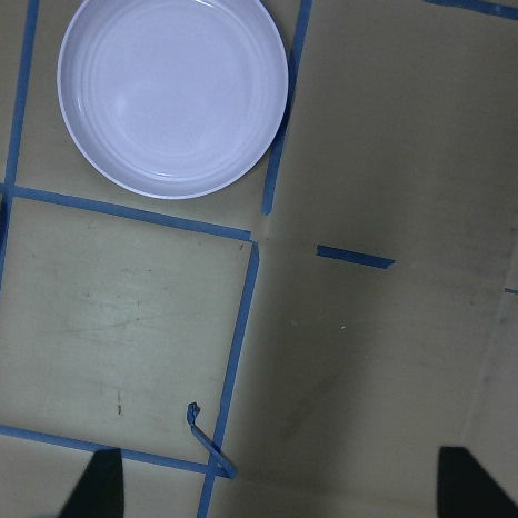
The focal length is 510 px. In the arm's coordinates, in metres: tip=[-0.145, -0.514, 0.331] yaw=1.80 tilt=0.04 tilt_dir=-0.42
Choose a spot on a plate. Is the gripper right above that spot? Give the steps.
Plate: pixel (171, 86)
Going straight down, the gripper lands at: (264, 281)
Error right in the image ≈ -0.082 m
Error up in the image ≈ 0.180 m
Image right, in the arm's axes = (cos(yaw), sin(yaw)) = (cos(1.80), sin(1.80)) = (-0.227, 0.974)
Image up, in the arm's axes = (-sin(yaw), cos(yaw)) = (-0.974, -0.227)
Move = error right · image right + error up · image up = -0.082 · (-0.227, 0.974) + 0.180 · (-0.974, -0.227) = (-0.157, -0.121) m
New position = tip + move = (-0.145, -0.514) + (-0.157, -0.121) = (-0.302, -0.635) m
Length of the move = √((-0.157)² + (-0.121)²) = 0.198 m
Lined up (within 0.02 m)? 0.198 ≥ 0.02, so no
